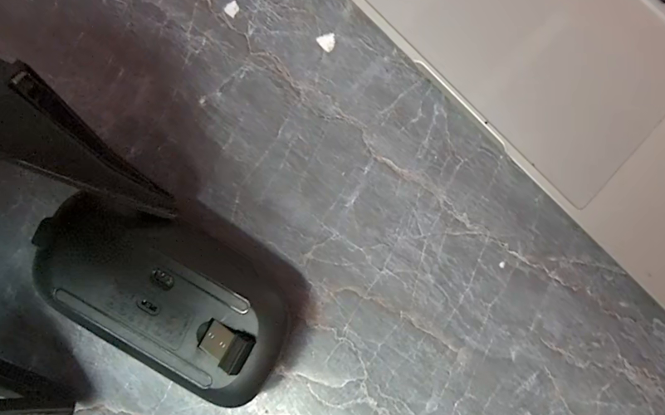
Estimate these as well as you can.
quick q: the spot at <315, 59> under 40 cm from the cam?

Yes

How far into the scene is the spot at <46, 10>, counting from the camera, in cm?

30.8

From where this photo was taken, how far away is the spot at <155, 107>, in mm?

288

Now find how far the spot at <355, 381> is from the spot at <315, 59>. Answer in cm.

13.9

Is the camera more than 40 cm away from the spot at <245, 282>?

No

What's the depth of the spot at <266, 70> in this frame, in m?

0.276

